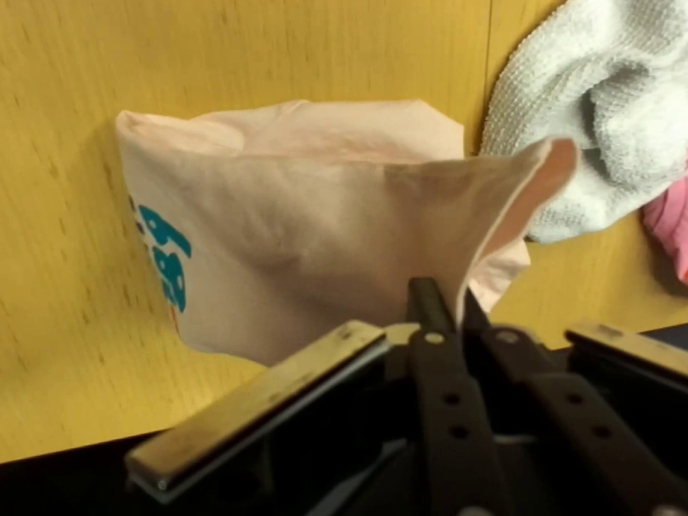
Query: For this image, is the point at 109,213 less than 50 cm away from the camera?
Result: Yes.
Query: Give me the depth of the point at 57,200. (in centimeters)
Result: Its depth is about 34.7 cm.
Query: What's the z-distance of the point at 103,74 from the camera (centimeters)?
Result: About 31.2 cm from the camera.
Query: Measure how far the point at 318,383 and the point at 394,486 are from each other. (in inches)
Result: About 1.1 in, straight-line.
